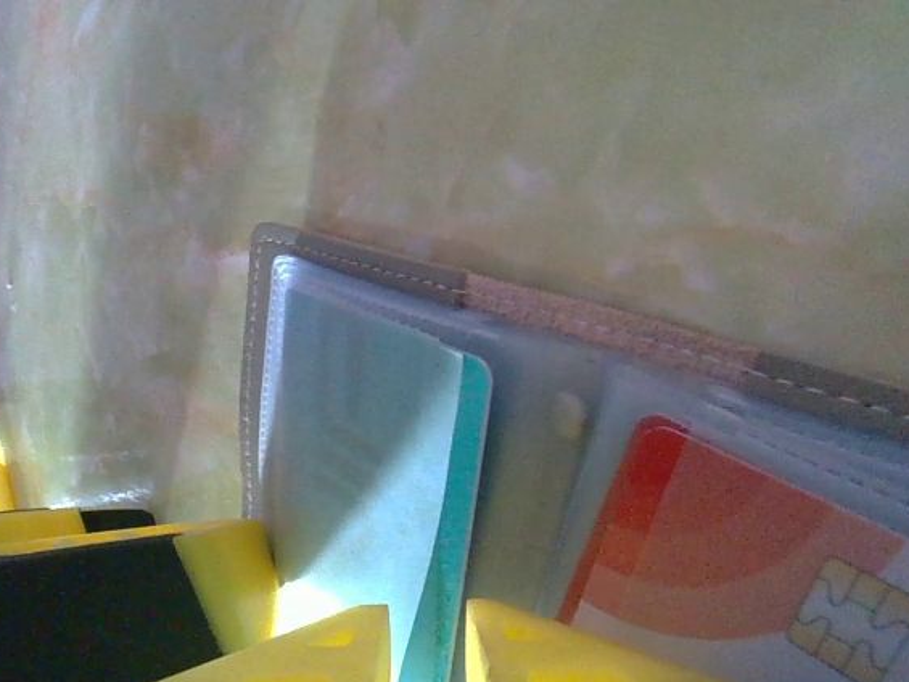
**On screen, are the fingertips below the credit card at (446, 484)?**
Yes.

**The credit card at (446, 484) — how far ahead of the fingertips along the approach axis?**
0.015 m ahead.

